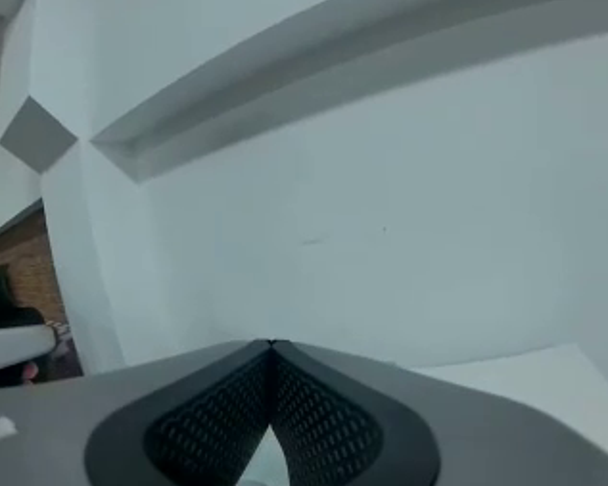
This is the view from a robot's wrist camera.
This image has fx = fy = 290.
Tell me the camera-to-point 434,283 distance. Roughly 0.594 m.
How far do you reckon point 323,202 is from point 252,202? About 0.188 m, straight-line.
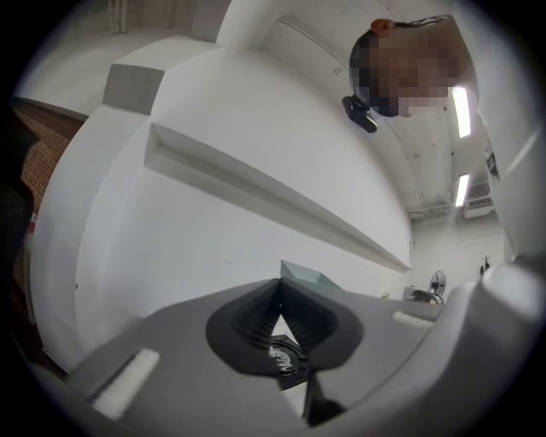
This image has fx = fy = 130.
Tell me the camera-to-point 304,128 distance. Roughly 0.776 m.
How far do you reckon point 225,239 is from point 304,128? About 0.874 m, straight-line.
